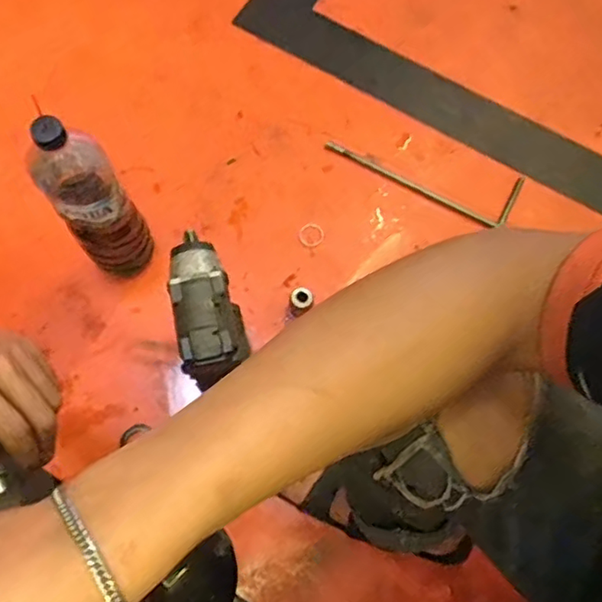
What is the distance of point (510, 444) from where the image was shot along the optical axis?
14.57 inches

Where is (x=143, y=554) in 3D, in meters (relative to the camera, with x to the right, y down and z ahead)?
(-0.056, 0.090, 0.207)

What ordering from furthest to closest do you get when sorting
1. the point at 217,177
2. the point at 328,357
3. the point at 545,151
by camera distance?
the point at 545,151
the point at 217,177
the point at 328,357

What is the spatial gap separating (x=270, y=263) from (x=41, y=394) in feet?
1.648

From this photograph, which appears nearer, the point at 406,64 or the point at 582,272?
the point at 582,272

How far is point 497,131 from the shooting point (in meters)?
1.064

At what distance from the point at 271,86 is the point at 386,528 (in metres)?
0.715

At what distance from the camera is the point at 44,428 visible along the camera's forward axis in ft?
1.289

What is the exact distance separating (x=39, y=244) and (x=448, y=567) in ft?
2.464

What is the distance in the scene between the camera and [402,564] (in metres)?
0.761

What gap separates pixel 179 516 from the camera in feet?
0.708

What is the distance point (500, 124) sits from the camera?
1.046 meters

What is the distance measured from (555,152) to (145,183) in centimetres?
72.2

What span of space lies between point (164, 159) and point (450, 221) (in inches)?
18.23

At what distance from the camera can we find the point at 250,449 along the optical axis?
0.756 ft

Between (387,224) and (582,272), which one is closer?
(582,272)

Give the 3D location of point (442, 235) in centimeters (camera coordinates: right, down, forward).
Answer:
(22.5, -10.4, 92.5)

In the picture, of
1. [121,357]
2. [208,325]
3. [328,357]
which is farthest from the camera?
[121,357]

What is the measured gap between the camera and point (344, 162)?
37.25 inches

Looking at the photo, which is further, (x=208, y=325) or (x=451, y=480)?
(x=208, y=325)

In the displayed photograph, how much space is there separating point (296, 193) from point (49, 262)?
398 millimetres

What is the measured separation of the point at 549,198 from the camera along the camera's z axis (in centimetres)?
95.8

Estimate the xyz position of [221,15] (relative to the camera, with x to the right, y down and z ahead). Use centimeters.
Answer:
(-15.3, -54.6, 111.3)
